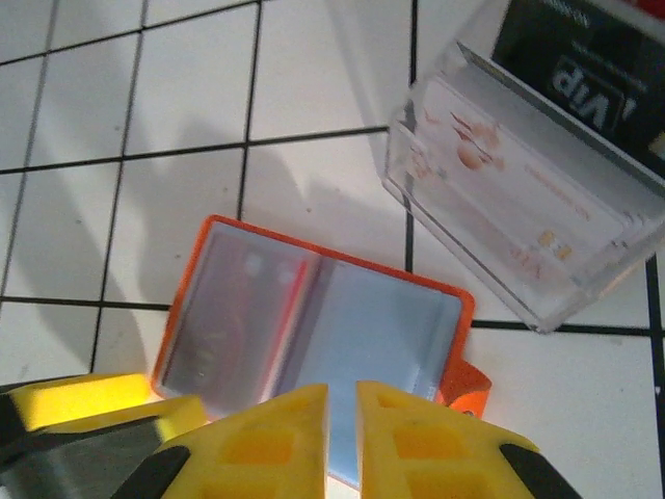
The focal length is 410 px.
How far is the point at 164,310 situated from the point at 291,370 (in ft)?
0.31

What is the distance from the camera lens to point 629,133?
0.466ft

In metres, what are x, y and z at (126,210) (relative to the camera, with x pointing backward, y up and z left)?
(-0.272, 0.029, 0.137)

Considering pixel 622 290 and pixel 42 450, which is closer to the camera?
pixel 42 450

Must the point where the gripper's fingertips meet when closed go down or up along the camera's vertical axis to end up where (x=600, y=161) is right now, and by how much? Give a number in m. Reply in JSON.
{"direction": "up", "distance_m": 0.063}

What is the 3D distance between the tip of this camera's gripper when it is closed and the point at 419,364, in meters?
0.10

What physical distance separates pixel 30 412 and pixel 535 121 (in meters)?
0.25

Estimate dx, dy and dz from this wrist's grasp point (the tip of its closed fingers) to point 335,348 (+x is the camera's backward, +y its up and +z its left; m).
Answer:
(-0.107, -0.012, 0.001)

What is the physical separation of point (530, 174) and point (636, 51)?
0.151 ft

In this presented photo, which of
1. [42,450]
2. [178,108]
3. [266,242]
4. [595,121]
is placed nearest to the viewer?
[42,450]

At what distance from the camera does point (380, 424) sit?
7.0cm

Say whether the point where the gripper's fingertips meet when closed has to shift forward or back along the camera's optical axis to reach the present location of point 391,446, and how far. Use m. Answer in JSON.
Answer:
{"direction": "back", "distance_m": 0.030}

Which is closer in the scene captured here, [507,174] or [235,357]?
[507,174]

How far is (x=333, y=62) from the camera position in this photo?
0.777ft

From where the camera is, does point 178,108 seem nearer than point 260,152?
No

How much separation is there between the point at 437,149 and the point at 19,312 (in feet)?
1.00

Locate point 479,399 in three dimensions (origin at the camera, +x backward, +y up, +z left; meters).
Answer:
(-0.175, -0.062, -0.063)

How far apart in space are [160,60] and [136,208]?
10.7 cm

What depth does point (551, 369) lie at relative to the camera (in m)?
0.17

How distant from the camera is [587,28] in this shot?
133mm

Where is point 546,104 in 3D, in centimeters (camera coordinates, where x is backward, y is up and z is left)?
(-13.0, 4.8, -6.8)

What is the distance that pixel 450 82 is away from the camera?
0.15 m

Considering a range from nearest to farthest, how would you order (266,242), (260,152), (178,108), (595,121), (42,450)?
1. (42,450)
2. (595,121)
3. (266,242)
4. (260,152)
5. (178,108)

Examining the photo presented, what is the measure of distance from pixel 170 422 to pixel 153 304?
111 mm

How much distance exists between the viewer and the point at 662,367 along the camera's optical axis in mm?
160

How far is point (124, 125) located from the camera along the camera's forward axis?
287 mm

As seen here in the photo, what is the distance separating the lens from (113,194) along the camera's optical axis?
279 millimetres
